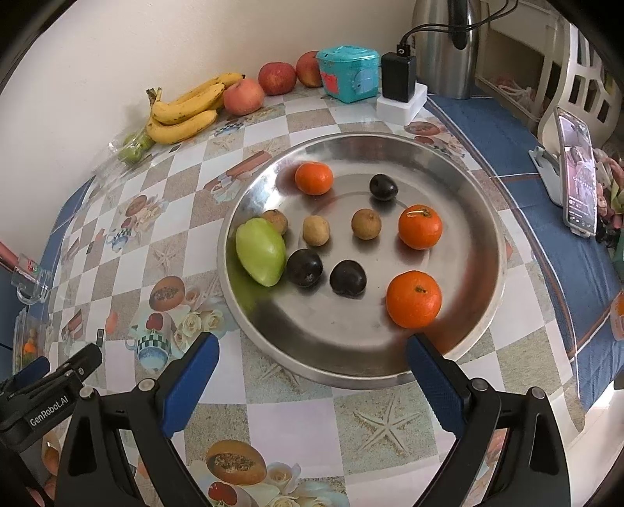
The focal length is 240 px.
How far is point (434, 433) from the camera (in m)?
0.122
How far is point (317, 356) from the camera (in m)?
0.150
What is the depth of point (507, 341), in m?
0.137
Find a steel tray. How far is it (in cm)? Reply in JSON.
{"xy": [351, 324], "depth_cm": 17.3}
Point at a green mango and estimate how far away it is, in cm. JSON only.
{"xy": [260, 252], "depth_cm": 17.3}
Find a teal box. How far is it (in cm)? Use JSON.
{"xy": [349, 74], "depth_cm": 25.8}
